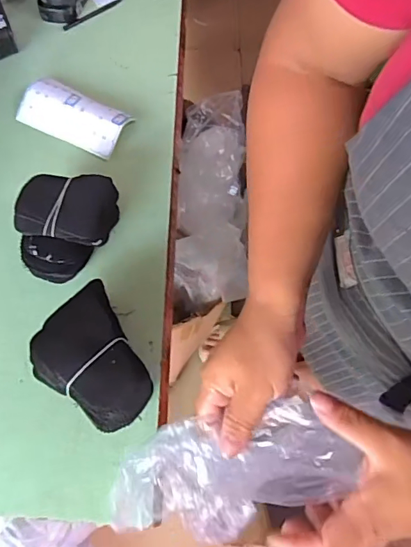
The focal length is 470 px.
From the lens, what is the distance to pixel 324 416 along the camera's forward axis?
368mm

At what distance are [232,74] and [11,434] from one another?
5.580 feet

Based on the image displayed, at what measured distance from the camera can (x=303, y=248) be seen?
38.2cm

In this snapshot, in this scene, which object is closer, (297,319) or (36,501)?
(297,319)

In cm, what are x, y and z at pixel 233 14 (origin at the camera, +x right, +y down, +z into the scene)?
(10.7, -105.9, 182.4)

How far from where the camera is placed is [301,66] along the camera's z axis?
352mm

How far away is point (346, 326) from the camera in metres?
0.48

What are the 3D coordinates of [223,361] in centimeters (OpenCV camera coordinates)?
(1.1, 6.6, 38.2)

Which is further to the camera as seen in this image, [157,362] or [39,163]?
[39,163]

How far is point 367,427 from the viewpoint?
14.11 inches

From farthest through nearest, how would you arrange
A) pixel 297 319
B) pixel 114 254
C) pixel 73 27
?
pixel 73 27, pixel 114 254, pixel 297 319

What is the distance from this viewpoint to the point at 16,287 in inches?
27.00

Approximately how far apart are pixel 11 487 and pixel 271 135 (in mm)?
526

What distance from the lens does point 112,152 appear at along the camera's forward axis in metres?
0.77

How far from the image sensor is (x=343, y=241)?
0.47 meters

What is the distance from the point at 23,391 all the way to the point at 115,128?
1.415 feet

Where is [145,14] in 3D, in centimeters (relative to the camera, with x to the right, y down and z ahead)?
(-12.4, -52.9, 89.3)

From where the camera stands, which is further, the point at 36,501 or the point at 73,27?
the point at 73,27

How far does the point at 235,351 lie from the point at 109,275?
0.37 meters

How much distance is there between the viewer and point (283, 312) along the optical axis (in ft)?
1.24

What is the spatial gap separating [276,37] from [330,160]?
10.2 cm

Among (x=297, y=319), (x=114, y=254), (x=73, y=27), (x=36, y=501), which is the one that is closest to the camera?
(x=297, y=319)

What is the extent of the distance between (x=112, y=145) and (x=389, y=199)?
593 millimetres
